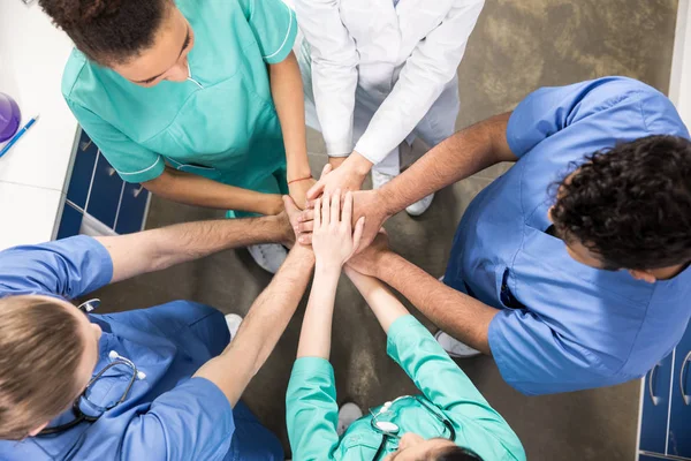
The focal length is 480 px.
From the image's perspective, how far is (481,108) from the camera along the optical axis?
8.21 feet

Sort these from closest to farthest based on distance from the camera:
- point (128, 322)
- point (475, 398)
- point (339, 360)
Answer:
point (475, 398), point (128, 322), point (339, 360)

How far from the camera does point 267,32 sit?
1.35 meters

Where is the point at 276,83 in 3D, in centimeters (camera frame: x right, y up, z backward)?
(-21, 45, -149)

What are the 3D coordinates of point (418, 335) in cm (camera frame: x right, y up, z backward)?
(21, -30, -138)

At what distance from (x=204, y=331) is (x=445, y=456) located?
1038 millimetres

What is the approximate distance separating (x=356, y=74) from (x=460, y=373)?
967 millimetres

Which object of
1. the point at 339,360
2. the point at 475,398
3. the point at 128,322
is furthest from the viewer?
the point at 339,360

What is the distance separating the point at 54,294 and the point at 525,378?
118 cm

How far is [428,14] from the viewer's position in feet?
4.33

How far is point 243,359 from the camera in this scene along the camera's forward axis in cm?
133

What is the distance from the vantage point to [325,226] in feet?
5.13

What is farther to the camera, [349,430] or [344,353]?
[344,353]

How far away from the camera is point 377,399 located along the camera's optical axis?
7.30 ft

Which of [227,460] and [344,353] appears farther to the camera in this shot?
[344,353]

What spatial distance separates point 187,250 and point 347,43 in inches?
33.2

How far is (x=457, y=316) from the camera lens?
1.41 metres

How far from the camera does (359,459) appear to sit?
114 cm

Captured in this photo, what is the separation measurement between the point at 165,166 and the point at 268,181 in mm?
557

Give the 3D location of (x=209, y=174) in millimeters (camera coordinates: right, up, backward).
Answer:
(-500, 205, -1767)

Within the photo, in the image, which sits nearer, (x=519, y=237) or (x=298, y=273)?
(x=519, y=237)

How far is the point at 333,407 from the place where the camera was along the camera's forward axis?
1.29 metres

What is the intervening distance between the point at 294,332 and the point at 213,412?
113 centimetres
